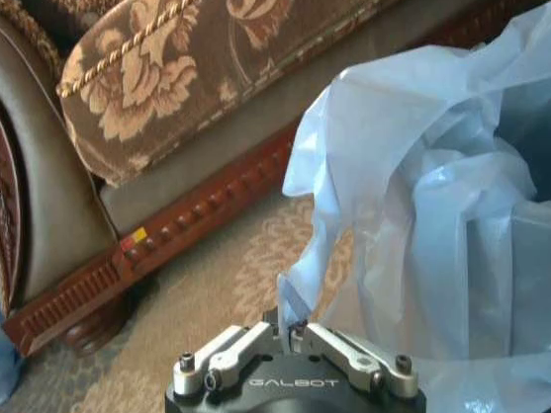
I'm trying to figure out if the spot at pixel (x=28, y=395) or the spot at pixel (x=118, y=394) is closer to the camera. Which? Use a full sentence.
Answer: From the camera's viewpoint, the closer of the spot at pixel (x=28, y=395) and the spot at pixel (x=118, y=394) is the spot at pixel (x=118, y=394).
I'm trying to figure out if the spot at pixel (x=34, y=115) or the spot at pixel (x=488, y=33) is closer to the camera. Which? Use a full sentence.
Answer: From the camera's viewpoint, the closer of the spot at pixel (x=34, y=115) and the spot at pixel (x=488, y=33) is the spot at pixel (x=34, y=115).
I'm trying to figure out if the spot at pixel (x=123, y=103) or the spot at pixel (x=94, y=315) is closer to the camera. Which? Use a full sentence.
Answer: From the camera's viewpoint, the closer of the spot at pixel (x=123, y=103) and the spot at pixel (x=94, y=315) is the spot at pixel (x=123, y=103).
